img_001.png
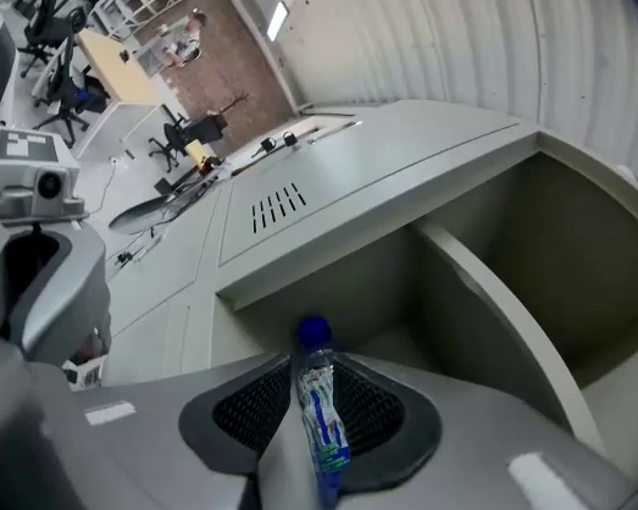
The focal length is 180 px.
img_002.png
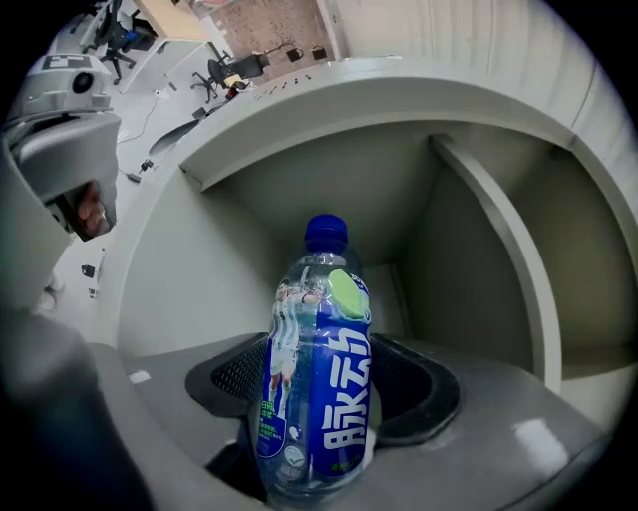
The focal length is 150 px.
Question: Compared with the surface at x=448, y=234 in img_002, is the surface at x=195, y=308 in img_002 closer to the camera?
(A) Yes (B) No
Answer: A

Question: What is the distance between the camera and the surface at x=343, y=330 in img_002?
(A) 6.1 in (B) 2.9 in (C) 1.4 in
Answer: B

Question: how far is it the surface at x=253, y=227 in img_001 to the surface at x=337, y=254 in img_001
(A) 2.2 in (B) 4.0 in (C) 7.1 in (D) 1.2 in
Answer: B

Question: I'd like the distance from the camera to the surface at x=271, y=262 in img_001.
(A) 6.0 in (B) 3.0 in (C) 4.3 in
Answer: A

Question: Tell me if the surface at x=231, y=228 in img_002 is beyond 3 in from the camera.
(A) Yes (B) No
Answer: A

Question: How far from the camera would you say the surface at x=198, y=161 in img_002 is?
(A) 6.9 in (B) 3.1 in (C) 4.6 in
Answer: B

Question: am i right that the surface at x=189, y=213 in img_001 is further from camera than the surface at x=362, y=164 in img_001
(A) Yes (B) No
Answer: A

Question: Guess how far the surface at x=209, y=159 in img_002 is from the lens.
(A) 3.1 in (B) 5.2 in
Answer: A

